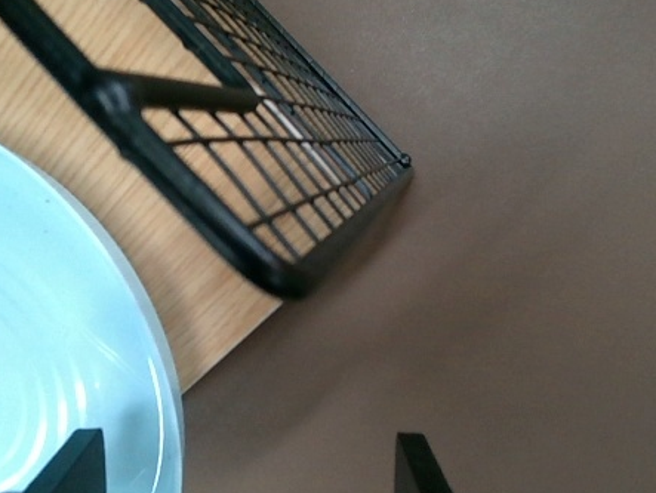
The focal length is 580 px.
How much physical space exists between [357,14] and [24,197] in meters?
0.200

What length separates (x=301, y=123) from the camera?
0.149 m

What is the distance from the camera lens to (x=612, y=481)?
0.311 metres

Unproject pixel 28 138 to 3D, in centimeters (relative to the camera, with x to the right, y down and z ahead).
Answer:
(-8.8, -3.2, 16.3)

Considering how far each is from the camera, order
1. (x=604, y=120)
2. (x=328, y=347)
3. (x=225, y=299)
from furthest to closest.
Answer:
(x=328, y=347), (x=604, y=120), (x=225, y=299)

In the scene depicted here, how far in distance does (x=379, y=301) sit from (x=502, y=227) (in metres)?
0.075

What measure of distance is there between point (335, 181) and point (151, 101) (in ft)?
0.233

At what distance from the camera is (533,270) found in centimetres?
29.8

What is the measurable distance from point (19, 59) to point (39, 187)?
0.132 feet

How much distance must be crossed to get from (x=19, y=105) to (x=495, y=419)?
27.4cm

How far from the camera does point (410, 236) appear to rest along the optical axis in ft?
1.011

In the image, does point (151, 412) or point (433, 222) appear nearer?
point (151, 412)

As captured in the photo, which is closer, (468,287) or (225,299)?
(225,299)

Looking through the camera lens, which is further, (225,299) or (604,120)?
(604,120)

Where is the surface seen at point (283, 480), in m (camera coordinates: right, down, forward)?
(-0.028, 0.144, 0.352)

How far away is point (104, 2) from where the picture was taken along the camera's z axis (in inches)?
5.96

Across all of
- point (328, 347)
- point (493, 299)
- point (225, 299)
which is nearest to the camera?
point (225, 299)

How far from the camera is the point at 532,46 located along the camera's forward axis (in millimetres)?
279

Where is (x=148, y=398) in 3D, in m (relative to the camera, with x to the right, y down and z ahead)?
(-0.051, 0.043, 0.159)

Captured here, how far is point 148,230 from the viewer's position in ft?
0.523

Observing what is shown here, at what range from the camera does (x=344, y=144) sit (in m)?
0.186

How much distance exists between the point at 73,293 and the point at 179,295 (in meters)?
0.031

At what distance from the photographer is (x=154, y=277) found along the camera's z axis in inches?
6.35
